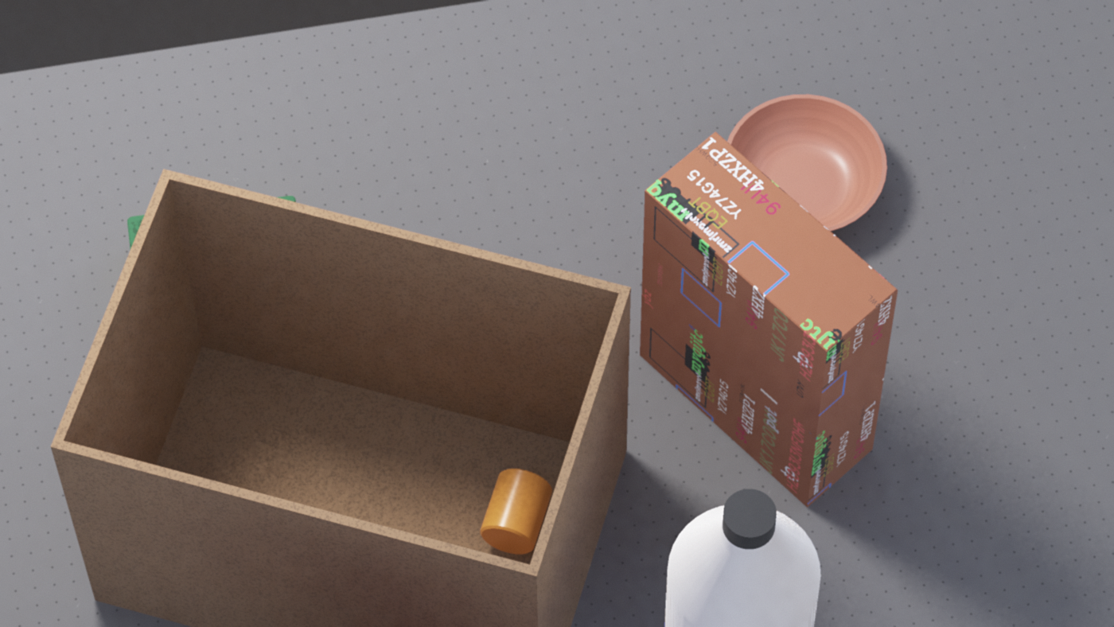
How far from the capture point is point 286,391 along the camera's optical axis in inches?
93.17

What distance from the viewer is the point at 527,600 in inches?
82.50

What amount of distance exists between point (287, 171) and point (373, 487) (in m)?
0.253

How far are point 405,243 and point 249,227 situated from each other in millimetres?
108

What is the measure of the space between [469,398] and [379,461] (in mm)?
73

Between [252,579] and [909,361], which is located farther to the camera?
[909,361]

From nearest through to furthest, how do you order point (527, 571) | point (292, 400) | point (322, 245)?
point (527, 571), point (322, 245), point (292, 400)

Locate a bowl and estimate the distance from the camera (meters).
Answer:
[816,154], 2.452 meters

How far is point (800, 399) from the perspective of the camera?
2.216 meters

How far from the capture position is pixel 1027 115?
2471mm

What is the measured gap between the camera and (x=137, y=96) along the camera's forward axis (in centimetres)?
248.3

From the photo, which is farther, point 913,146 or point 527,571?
point 913,146

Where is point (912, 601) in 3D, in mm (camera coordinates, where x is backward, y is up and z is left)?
(-2293, -185, -229)

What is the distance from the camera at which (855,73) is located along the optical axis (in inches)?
97.98

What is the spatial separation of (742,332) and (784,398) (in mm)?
52

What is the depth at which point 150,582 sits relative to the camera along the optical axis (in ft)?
7.356

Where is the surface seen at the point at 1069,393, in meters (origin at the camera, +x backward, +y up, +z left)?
(-2.366, -0.053, -0.340)

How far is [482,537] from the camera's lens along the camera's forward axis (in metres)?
2.298
